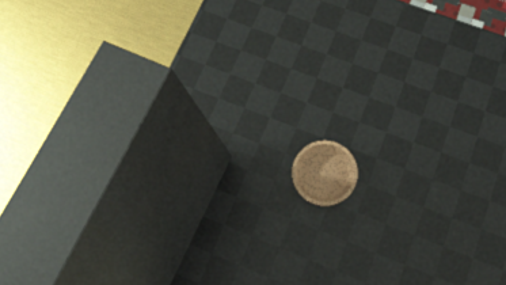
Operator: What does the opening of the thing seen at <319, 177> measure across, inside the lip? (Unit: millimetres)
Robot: 60
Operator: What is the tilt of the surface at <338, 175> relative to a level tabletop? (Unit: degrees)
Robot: 0
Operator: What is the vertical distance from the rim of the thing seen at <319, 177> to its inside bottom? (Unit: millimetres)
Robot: 12
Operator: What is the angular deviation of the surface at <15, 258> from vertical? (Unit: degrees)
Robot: 90
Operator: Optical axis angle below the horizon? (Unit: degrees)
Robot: 75
